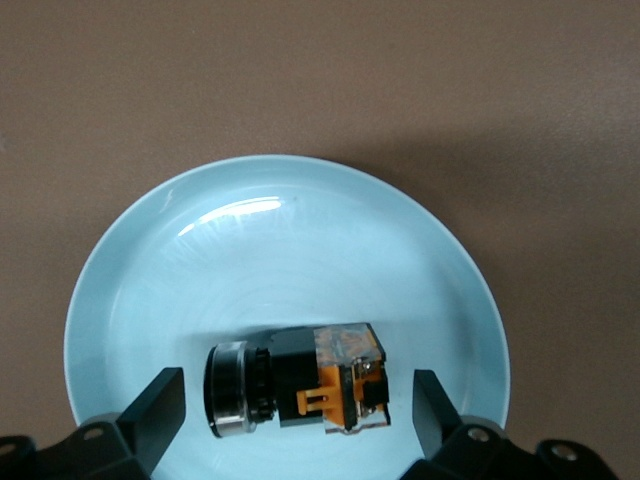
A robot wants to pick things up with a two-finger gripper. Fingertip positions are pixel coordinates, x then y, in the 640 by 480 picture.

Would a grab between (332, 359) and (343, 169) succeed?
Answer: No

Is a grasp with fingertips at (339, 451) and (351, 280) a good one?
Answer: Yes

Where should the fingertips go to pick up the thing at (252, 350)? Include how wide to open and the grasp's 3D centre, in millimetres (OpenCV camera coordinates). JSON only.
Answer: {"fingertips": [[298, 308], [308, 430]], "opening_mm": 55, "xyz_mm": [-8, 53, 160]}

